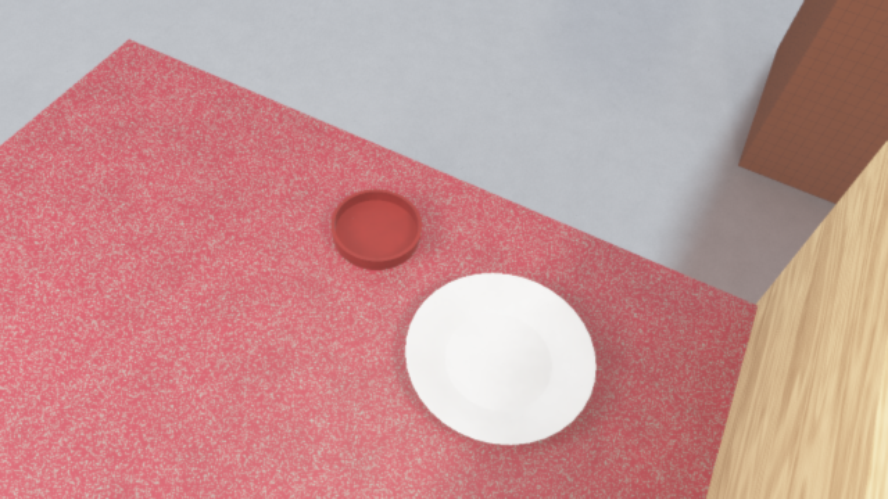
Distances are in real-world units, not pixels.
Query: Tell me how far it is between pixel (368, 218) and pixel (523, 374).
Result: 31.3cm
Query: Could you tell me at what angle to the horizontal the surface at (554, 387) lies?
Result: 18 deg
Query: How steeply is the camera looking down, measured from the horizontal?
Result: 54 deg
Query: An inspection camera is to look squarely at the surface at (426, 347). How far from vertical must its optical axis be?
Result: 26 deg
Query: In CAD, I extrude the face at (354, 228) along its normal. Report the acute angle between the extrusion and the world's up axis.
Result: 0 deg
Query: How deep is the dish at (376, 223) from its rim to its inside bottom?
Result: 1.8cm
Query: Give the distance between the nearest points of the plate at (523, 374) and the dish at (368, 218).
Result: 7.1cm
